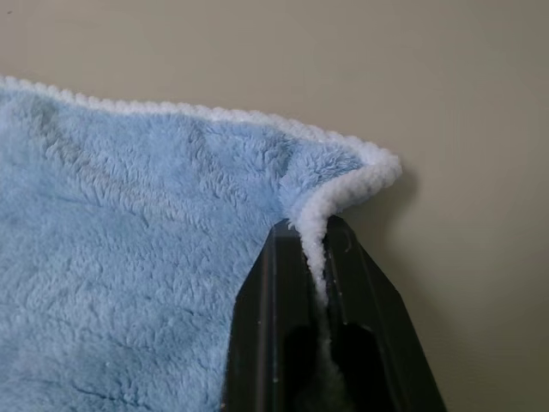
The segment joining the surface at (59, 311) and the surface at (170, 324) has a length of 1.3 inches.
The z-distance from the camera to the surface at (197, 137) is 4.1 inches.
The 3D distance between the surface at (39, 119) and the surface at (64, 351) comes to 3.2 inches.
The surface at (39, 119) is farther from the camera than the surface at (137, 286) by 1.1 inches.
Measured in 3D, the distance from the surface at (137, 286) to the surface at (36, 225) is 1.7 inches.
